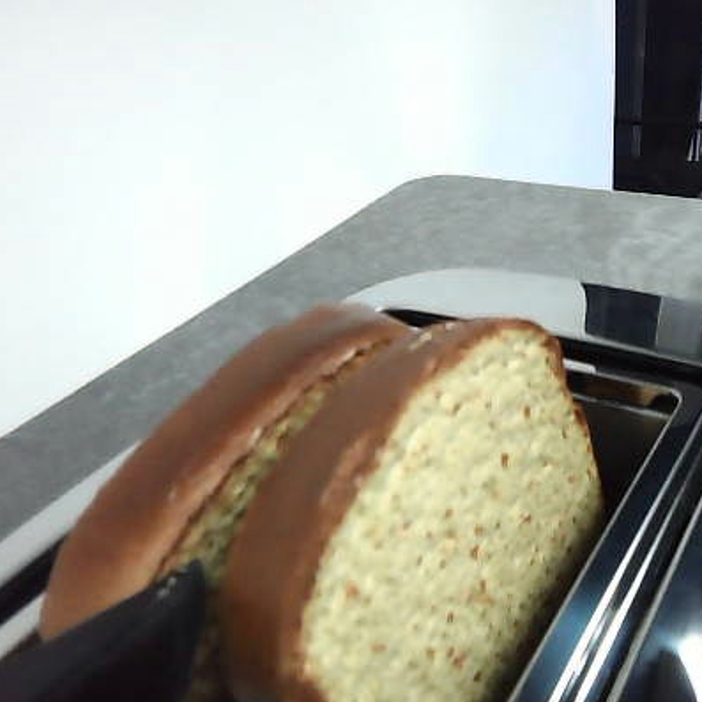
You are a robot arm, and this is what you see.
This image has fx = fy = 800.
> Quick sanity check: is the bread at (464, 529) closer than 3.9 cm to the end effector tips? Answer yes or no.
yes
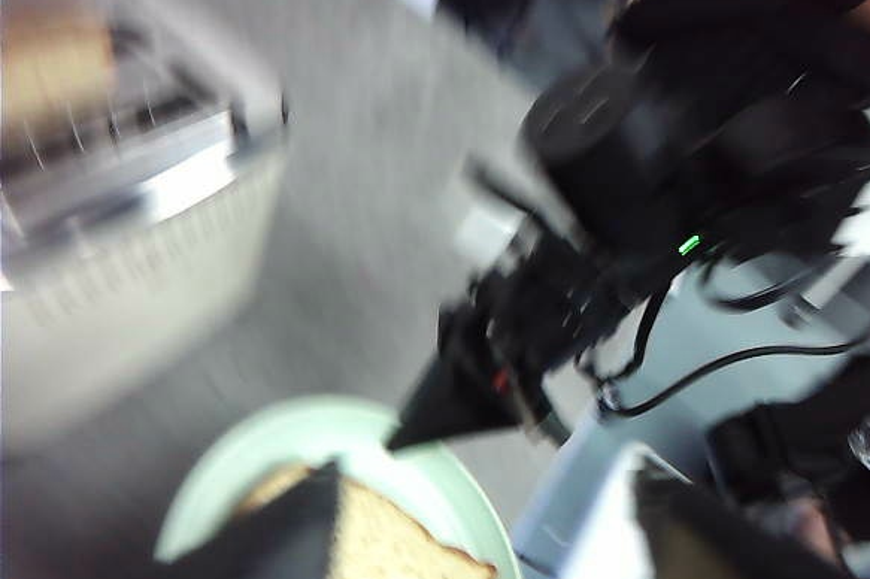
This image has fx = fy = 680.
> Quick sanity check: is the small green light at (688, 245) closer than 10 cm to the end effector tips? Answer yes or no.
no
